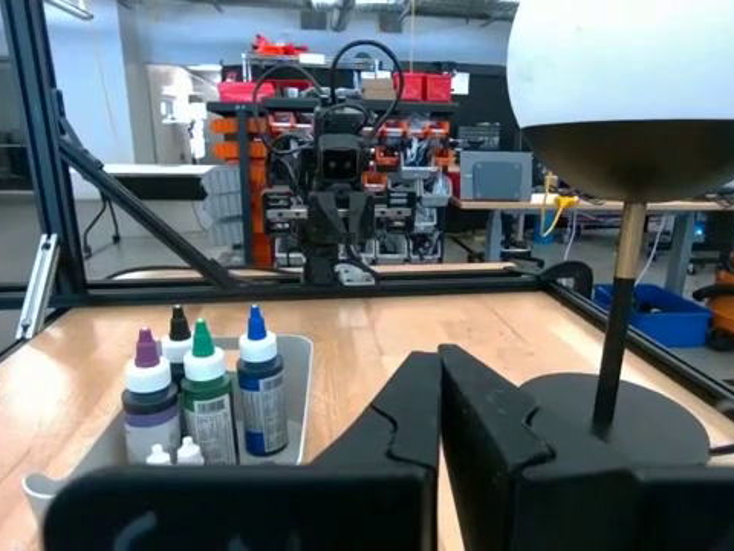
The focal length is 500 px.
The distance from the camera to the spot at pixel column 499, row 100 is 4.077 metres.
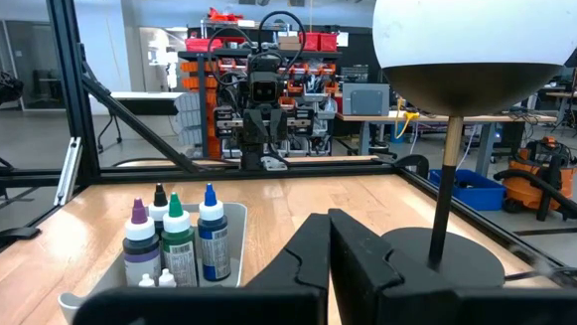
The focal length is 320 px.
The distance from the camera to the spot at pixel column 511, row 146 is 3.461 metres.
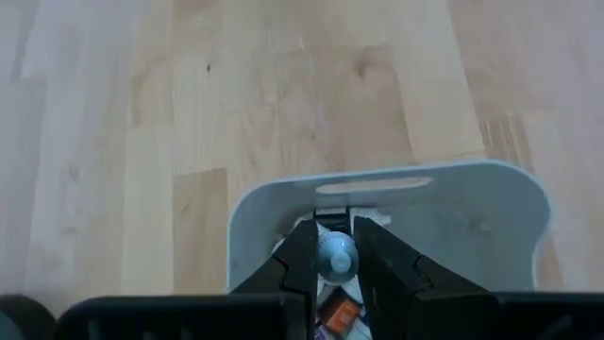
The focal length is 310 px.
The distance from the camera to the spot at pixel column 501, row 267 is 0.184 metres.
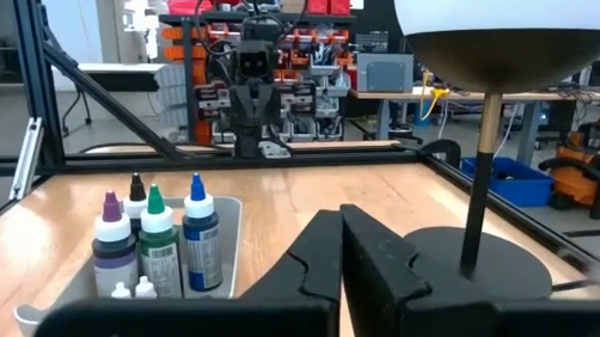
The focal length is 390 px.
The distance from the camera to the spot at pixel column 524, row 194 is 2.445 metres.
